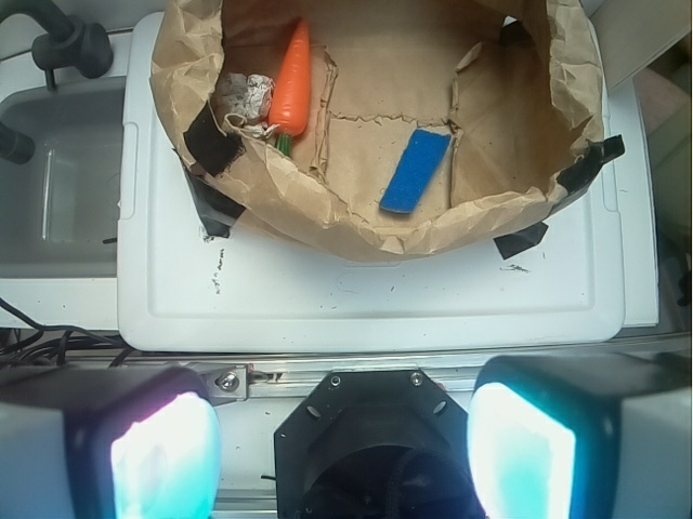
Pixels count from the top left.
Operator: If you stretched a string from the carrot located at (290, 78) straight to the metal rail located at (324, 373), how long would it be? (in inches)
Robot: 9.1 in
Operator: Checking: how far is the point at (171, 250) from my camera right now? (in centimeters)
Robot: 29.1 cm
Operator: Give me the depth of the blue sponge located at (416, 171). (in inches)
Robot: 10.8 in
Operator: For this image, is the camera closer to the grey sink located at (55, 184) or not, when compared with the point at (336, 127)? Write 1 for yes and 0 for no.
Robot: 0
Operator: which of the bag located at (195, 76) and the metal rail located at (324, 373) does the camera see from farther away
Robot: the metal rail
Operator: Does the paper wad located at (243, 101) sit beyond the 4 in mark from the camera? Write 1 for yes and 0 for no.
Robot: 1
